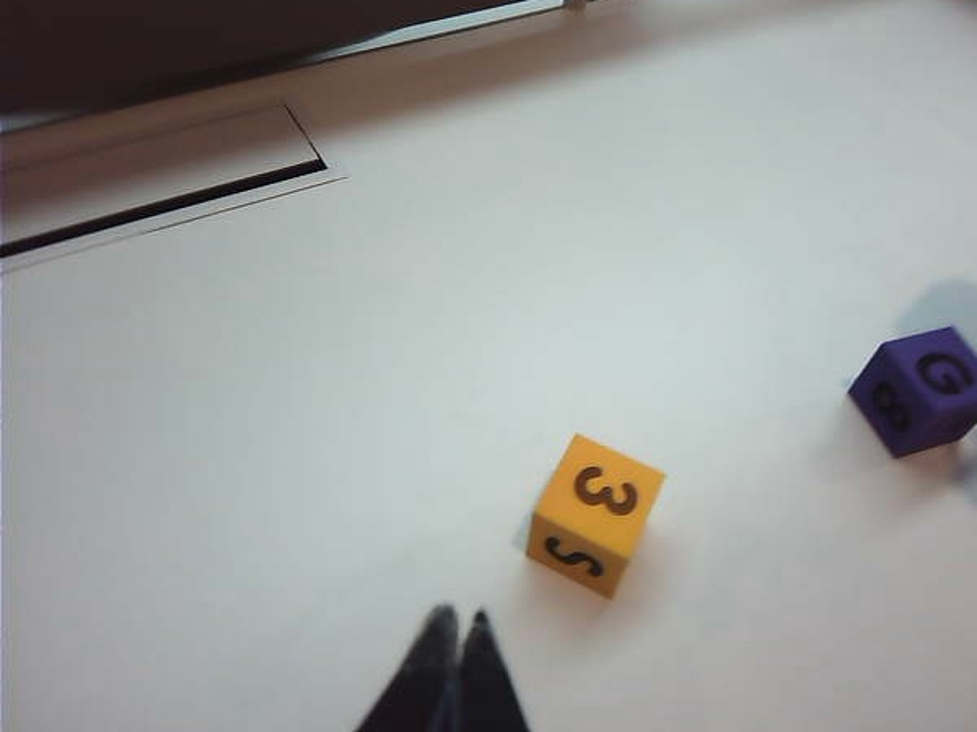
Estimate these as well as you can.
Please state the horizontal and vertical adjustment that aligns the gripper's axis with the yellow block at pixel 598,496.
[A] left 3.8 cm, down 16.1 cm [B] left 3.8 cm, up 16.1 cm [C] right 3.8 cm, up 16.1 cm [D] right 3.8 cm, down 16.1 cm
[D]
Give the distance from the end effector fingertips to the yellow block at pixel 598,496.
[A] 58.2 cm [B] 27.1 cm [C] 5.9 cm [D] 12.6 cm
[B]
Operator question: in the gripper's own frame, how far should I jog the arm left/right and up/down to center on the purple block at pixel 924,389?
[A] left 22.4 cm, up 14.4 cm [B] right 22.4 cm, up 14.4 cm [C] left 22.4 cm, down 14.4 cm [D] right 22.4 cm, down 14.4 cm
[D]
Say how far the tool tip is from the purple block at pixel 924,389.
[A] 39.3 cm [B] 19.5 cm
[A]
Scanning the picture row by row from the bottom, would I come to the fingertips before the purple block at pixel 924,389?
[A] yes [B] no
[A]
